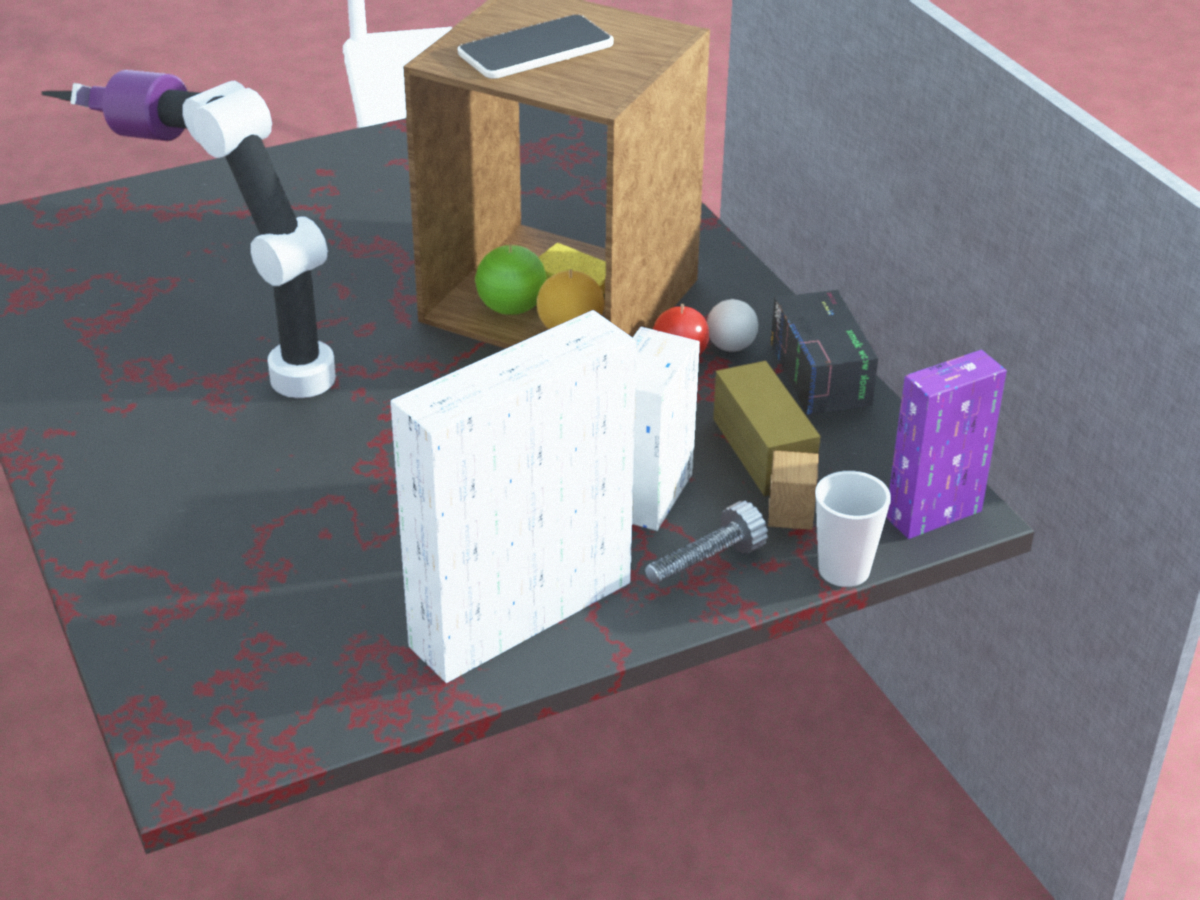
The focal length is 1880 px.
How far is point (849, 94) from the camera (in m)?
2.405
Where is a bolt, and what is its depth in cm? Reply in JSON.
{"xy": [733, 533], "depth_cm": 178.6}
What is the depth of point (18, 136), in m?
4.042
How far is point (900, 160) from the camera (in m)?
2.336
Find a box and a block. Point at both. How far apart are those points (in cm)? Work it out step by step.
Box: pixel (823, 352), depth ~ 196.4 cm
Block: pixel (793, 490), depth ~ 180.9 cm
Difference in the image plane ~ 14.8 cm
Depth difference = 196.4 - 180.9 = 15.5 cm
Distance = sqrt(difference in the image plane**2 + depth difference**2) = sqrt(14.8**2 + 15.5**2) = 21.4 cm
